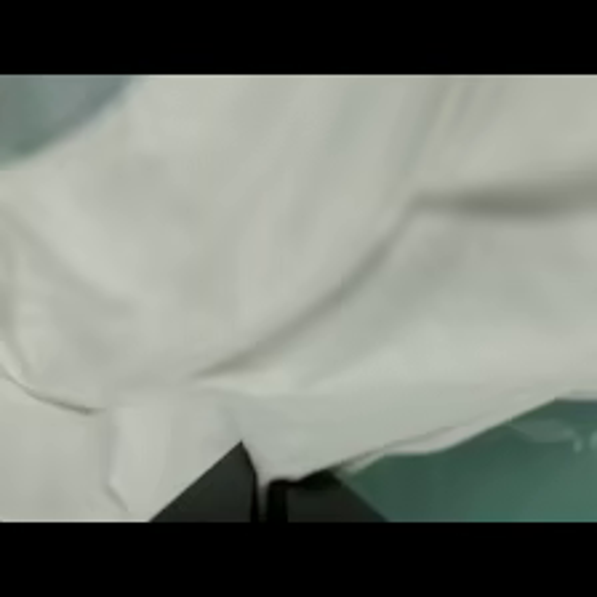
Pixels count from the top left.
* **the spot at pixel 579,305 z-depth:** 25.2 cm
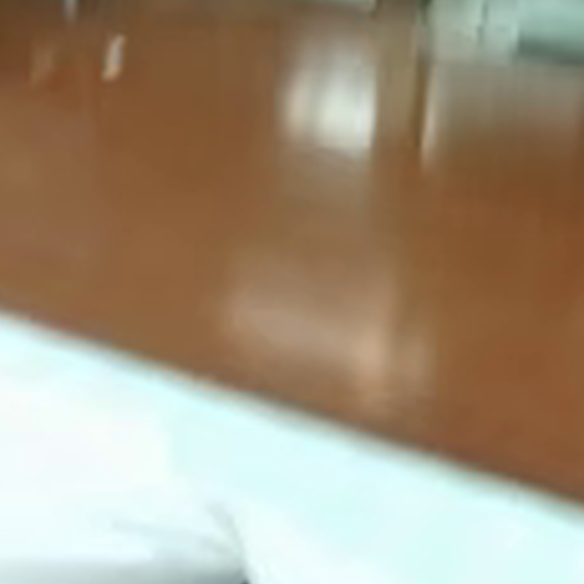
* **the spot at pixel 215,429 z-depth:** 93.3 cm
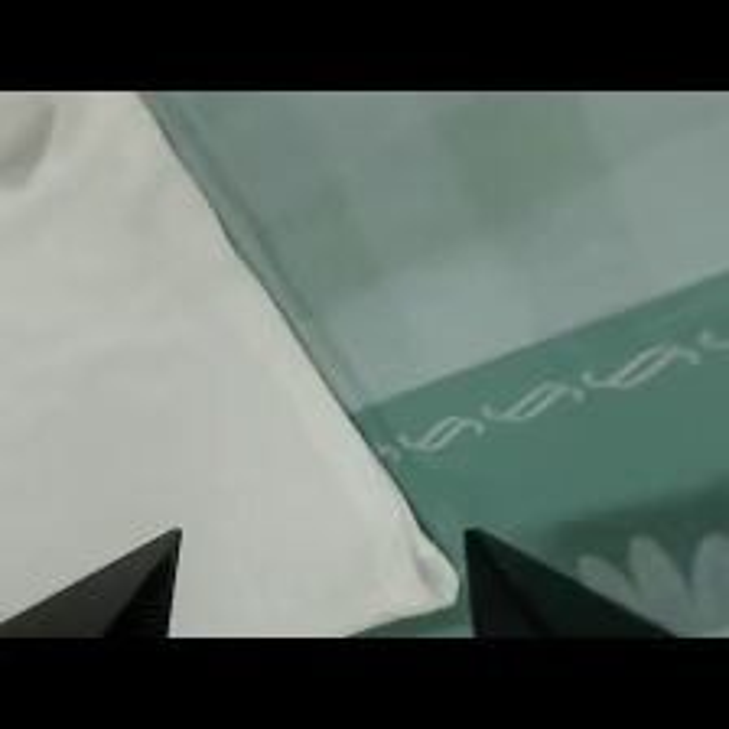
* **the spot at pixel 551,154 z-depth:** 23.1 cm
